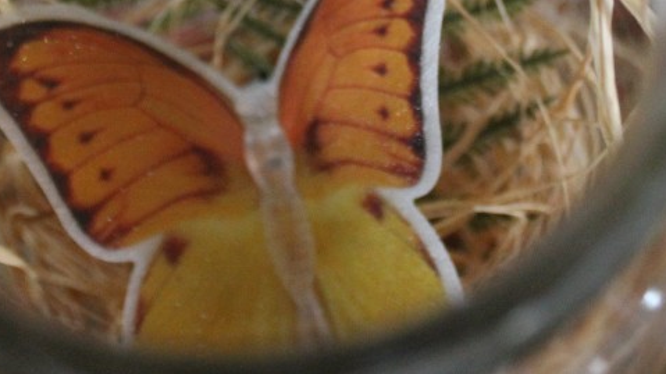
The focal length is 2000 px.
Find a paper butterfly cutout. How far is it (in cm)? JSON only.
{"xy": [248, 157], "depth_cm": 24.9}
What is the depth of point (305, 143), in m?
0.248
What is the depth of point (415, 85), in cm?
23.6
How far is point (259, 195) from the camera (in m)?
0.248
